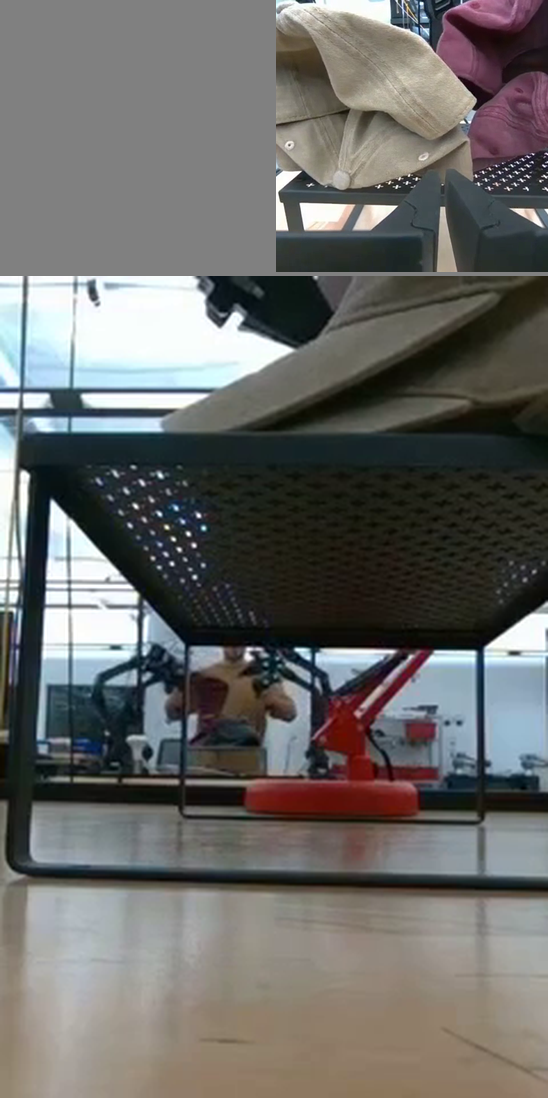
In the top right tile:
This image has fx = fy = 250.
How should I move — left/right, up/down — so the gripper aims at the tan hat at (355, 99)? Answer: Left 2.5 inches, up 0.6 inches.
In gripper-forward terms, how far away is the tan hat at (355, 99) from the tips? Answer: About 3.7 inches.
